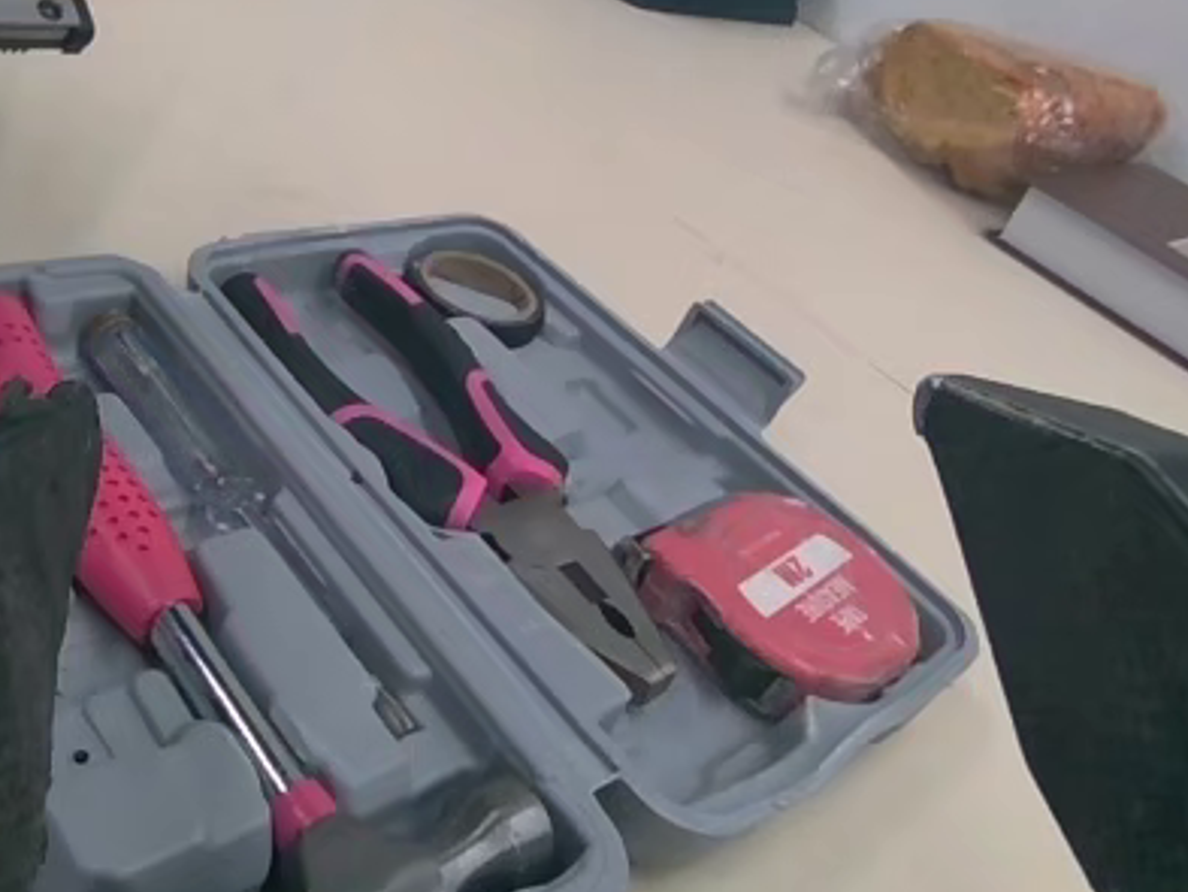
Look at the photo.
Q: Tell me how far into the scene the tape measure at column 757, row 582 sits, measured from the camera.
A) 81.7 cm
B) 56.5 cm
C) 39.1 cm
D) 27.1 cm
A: D) 27.1 cm
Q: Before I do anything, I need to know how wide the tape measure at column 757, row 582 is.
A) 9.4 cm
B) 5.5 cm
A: B) 5.5 cm
